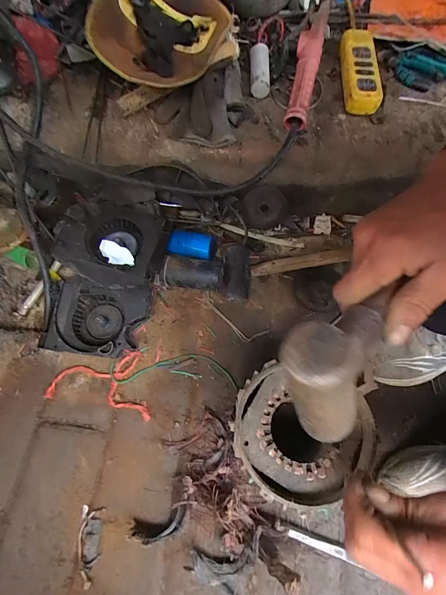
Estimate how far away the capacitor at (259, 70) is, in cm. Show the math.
Edge pixels: (259, 42), (260, 99)
Actual size ~ 10.5 cm
Size in the image = sqrt((260 - 259)**2 + (99 - 42)**2) = 57 px
Focal length ~ 310 px
Distance from the camera = focal length * actual size / size in the image = 310 * 10.5 / 57 = 57.1 cm
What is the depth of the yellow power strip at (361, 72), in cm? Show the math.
Edge pixels: (355, 29), (365, 116)
Actual size ~ 15.9 cm
Size in the image = sqrt((365 - 355)**2 + (116 - 29)**2) = 88 px
Distance from the camera = focal length * actual size / size in the image = 310 * 15.9 / 88 = 56.0 cm
